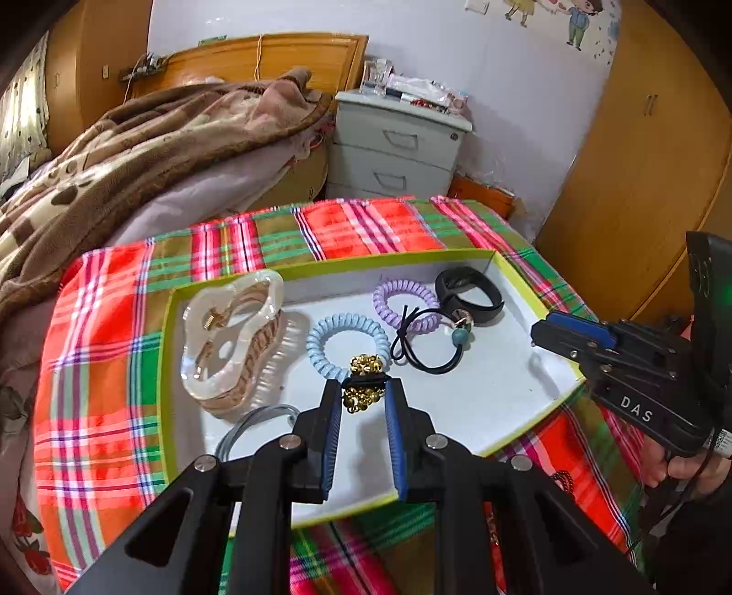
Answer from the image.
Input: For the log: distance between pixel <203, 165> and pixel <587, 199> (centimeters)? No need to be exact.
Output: 129 centimeters
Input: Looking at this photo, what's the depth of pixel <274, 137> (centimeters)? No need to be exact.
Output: 48 centimeters
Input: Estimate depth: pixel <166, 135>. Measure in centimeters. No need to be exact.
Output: 56 centimeters
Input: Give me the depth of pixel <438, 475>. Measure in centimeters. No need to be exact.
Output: 7 centimeters
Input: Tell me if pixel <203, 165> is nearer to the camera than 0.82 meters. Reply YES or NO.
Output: YES
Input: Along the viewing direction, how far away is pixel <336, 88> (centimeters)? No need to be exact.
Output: 85 centimeters
